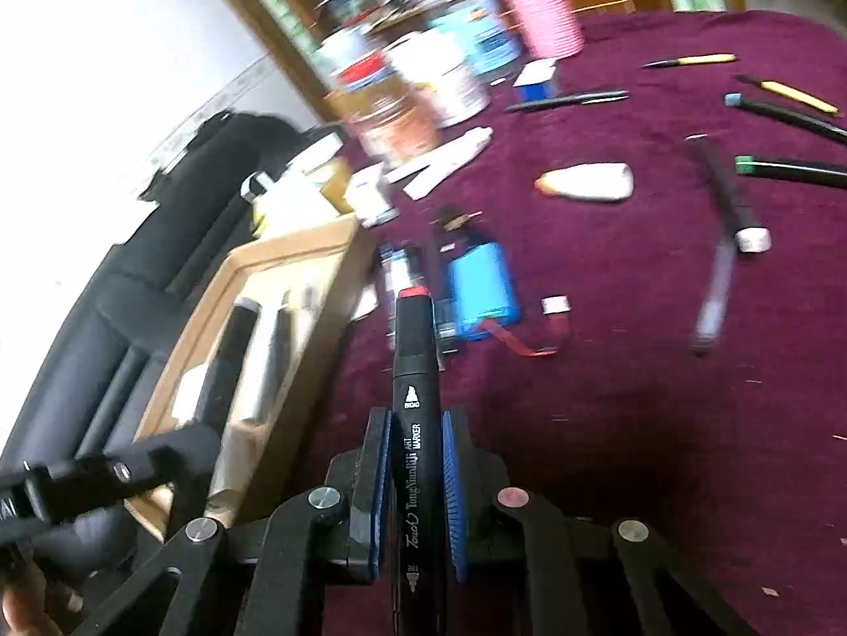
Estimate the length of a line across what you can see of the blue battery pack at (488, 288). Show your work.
True size ≈ 3.8 cm
Opposite edges: (452, 299), (510, 283)
Size in the image = √((510 − 452)² + (299 − 283)²) = 60 px
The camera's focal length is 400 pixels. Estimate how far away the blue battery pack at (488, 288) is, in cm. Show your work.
Distance from the camera = focal length × true size ÷ size in the image = 400 × 3.8 ÷ 60 = 25.3 cm
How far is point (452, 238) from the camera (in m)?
0.32
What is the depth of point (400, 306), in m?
0.15
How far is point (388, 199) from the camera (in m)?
0.41
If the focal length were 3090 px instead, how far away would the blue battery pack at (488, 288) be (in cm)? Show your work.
Distance from the camera = focal length × true size ÷ size in the image = 3090 × 3.8 ÷ 60 = 195.7 cm
